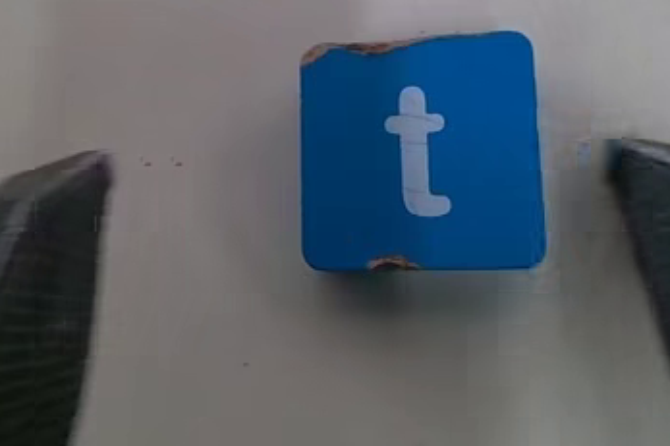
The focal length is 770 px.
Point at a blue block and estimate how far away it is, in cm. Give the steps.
Pixel: (421, 130)
Opposite edges: (301, 153), (536, 150)
Apparent size = √((536 - 301)² + (153 - 150)²) = 235 px
Actual size ≈ 3.0 cm
Depth = focal length × actual size / apparent size = 770 × 3.0 / 235 = 9.8 cm
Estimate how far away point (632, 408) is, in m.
0.098
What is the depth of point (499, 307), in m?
0.104
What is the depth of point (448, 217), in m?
0.097
